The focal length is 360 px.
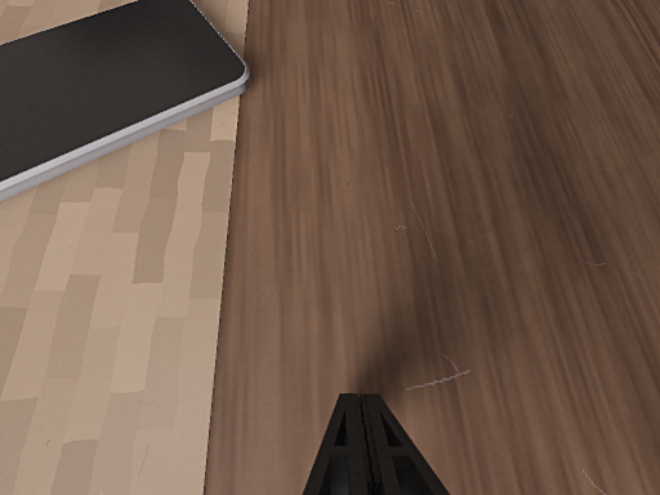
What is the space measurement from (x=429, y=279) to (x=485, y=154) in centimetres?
7.2

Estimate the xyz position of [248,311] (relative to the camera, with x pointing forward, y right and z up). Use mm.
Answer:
(131, -30, -23)

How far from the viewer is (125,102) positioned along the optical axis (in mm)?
152

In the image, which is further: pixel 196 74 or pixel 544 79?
pixel 544 79

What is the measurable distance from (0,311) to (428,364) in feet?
0.491

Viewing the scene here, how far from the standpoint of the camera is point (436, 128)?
17.4 centimetres

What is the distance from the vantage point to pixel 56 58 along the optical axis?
15.9 cm

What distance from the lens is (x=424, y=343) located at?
132 mm

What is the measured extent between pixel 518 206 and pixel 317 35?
5.37 inches

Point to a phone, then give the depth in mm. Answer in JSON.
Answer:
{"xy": [107, 85], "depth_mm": 155}

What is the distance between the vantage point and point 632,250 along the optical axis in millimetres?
155

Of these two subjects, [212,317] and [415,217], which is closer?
[212,317]

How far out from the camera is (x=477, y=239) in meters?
0.151

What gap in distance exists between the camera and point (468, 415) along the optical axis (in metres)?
0.123

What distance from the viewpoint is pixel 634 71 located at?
20.4 centimetres

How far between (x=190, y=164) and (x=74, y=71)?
67 millimetres

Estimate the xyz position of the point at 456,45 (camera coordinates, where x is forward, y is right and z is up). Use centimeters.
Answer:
(19.9, 7.1, 11.2)

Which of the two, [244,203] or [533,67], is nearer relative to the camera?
[244,203]
